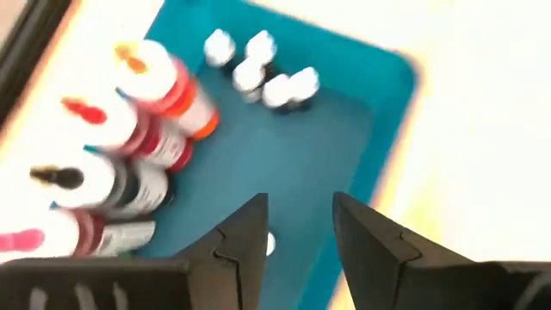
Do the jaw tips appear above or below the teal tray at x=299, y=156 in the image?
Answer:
In the image, the jaw tips are below the teal tray at x=299, y=156.
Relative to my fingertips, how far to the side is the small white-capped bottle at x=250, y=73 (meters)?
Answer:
Centering the tool tip on the small white-capped bottle at x=250, y=73 calls for a sideways translation of 0.031 m to the left.
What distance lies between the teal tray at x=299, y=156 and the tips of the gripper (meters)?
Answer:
From the fingertips, the distance to the teal tray at x=299, y=156 comes to 0.131 m.
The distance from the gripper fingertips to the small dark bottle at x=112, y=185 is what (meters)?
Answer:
Distance from the claw tips to the small dark bottle at x=112, y=185 is estimated at 0.114 m.
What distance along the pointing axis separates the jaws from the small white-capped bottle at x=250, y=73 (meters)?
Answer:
The axial distance from the jaws to the small white-capped bottle at x=250, y=73 is 0.125 m.
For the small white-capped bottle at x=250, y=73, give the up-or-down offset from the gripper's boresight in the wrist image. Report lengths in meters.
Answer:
In the gripper frame, the small white-capped bottle at x=250, y=73's up/down displacement from the approach line is 0.043 m up.
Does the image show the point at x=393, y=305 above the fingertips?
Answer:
No.
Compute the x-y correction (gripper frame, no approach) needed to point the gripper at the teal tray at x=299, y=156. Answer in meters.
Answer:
To line the gripper up with the teal tray at x=299, y=156 in its own frame, it should move 0.008 m to the right and 0.025 m down.
